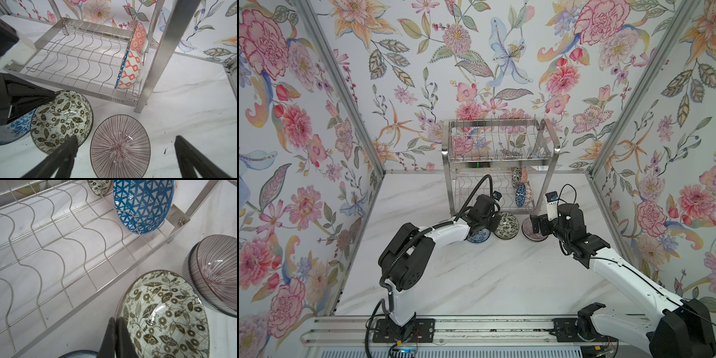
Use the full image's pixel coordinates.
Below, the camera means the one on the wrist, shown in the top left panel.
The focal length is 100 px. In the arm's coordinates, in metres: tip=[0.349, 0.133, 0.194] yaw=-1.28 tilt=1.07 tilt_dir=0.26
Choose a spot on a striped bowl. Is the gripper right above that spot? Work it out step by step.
Striped bowl: at (120, 147)
Going straight down, the gripper lands at: (120, 150)
Gap right in the picture ~ 0.000 m
Gap up in the picture ~ 0.005 m
Picture right, in the arm's axes = (cos(yaw), sin(yaw)) = (cos(-1.28), sin(-1.28)) = (0.287, -0.958)
Picture up, in the arm's axes = (-sin(yaw), cos(yaw)) = (0.958, 0.287)
Move = gap right * picture right + gap up * picture up = 0.000 * (0.287, -0.958) + 0.005 * (0.958, 0.287) = (0.005, 0.001) m
New position = tip + move = (0.349, 0.133) + (0.005, 0.001) = (0.354, 0.134) m
Distance to move = sqrt(0.005**2 + 0.001**2) = 0.005 m
Lined up (within 0.02 m)? 0.005 < 0.02, so yes
